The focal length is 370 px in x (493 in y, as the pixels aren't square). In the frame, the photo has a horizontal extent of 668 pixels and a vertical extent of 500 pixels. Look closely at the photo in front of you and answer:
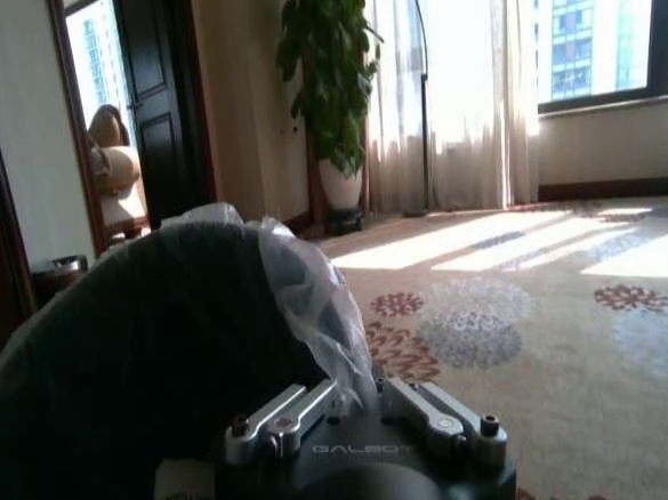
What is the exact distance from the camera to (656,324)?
3.643ft

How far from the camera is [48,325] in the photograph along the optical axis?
0.17m

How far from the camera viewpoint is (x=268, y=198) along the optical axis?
275.3 cm

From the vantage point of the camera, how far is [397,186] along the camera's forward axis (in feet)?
10.50

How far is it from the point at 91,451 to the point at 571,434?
2.967ft

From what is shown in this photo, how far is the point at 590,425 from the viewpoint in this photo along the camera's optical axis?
2.628 ft

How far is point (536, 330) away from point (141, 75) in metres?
3.04

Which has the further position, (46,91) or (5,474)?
(46,91)

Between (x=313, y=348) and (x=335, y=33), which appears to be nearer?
(x=313, y=348)

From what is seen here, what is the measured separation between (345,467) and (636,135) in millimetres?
3124

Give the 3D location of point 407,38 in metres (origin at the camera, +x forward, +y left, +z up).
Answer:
(2.945, -0.576, 1.255)

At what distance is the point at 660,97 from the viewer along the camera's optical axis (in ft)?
7.74

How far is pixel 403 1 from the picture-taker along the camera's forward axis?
2.91m

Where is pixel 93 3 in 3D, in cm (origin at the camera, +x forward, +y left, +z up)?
(427.5, 279.7, 213.9)

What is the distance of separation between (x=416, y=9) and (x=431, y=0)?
0.450ft

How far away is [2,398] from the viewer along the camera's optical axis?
156 millimetres

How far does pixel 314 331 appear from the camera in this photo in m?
0.19

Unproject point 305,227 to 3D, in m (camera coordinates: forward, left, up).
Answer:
(3.122, 0.242, 0.138)

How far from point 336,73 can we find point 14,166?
178.2cm

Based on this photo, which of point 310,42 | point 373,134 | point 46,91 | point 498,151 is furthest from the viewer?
point 373,134

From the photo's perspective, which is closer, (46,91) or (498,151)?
(46,91)

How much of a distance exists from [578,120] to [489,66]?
26.50 inches

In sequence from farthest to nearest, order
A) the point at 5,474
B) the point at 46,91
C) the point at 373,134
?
the point at 373,134 > the point at 46,91 > the point at 5,474
